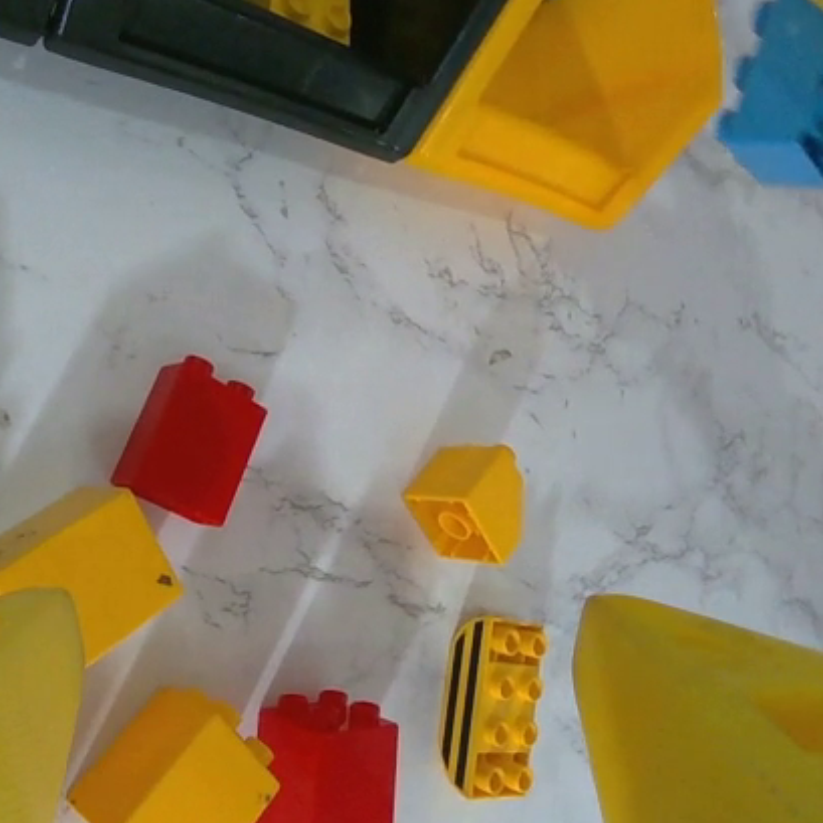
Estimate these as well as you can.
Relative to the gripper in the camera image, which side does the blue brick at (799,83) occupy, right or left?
Right.

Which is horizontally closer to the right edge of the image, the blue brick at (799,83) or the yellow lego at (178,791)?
The blue brick.

